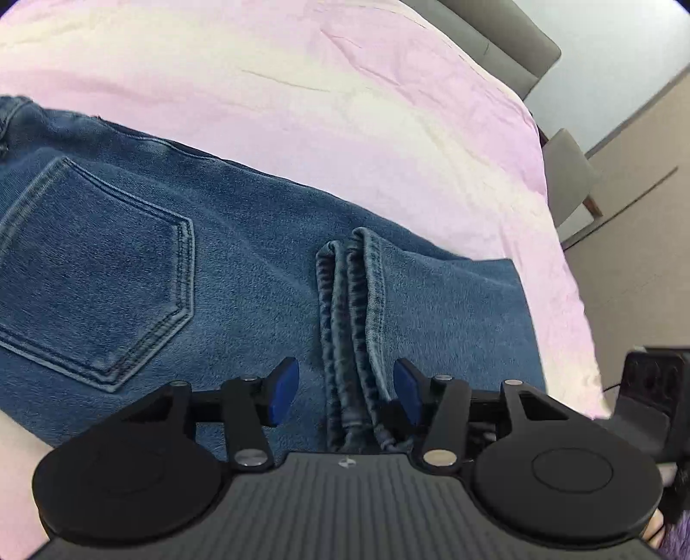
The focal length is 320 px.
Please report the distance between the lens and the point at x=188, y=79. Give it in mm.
291 mm

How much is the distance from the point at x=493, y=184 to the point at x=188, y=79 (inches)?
22.9 in

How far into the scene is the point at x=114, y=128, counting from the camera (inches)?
6.6 in

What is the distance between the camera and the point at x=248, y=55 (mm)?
375 mm

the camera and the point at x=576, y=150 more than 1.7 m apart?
no

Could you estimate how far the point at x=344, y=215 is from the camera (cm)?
28.6 cm

